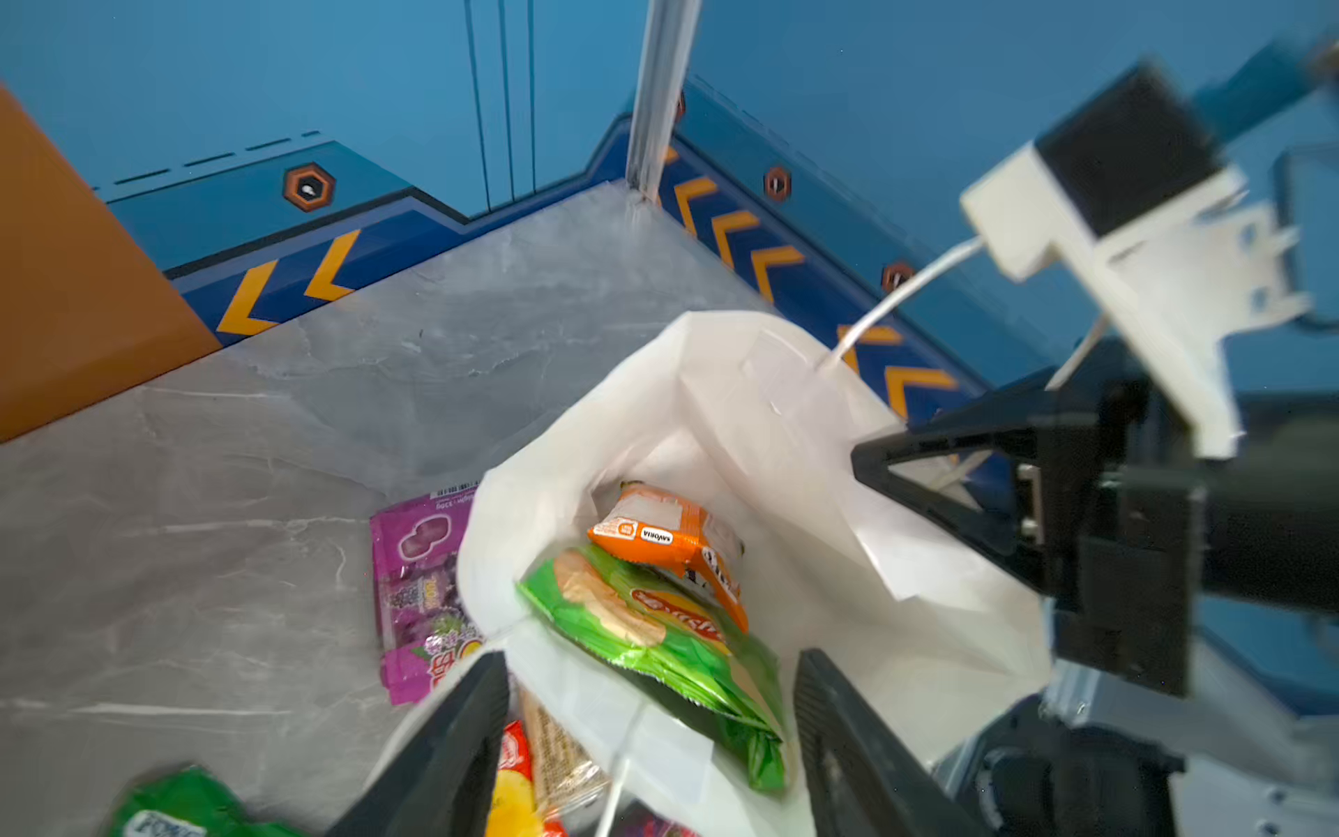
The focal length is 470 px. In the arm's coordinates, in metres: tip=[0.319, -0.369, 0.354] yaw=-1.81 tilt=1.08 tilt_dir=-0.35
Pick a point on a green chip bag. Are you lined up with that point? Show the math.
Green chip bag: at (616, 608)
Spot straight below the gripper: (557, 734)
Gap right in the picture ≈ 0.012 m
Gap up in the picture ≈ 0.041 m
Picture right, in the arm's axes = (cos(yaw), sin(yaw)) = (cos(-1.81), sin(-1.81)) = (-0.237, -0.972)
Picture up, in the arm's axes = (-sin(yaw), cos(yaw)) = (0.972, -0.237)
Move = gap right × picture right + gap up × picture up = 0.012 × (-0.237, -0.972) + 0.041 × (0.972, -0.237) = (0.037, -0.021) m
Target = tip + move = (0.319, -0.369) + (0.037, -0.021) = (0.356, -0.390) m
Length of the move = √(0.037² + (-0.021)²) = 0.043 m
Lined up (within 0.02 m)? 0.043 ≥ 0.02, so no
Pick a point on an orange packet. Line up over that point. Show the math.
Orange packet: at (657, 530)
Spot straight below the gripper: (557, 734)
Gap right in the picture ≈ 0.033 m
Gap up in the picture ≈ 0.080 m
Picture right, in the arm's axes = (cos(yaw), sin(yaw)) = (cos(-1.81), sin(-1.81)) = (-0.237, -0.972)
Picture up, in the arm's axes = (-sin(yaw), cos(yaw)) = (0.972, -0.237)
Move = gap right × picture right + gap up × picture up = 0.033 × (-0.237, -0.972) + 0.080 × (0.972, -0.237) = (0.070, -0.051) m
Target = tip + move = (0.319, -0.369) + (0.070, -0.051) = (0.389, -0.420) m
Length of the move = √(0.070² + (-0.051)²) = 0.087 m
Lined up to begin with (within 0.02 m)? 0.087 ≥ 0.02, so no
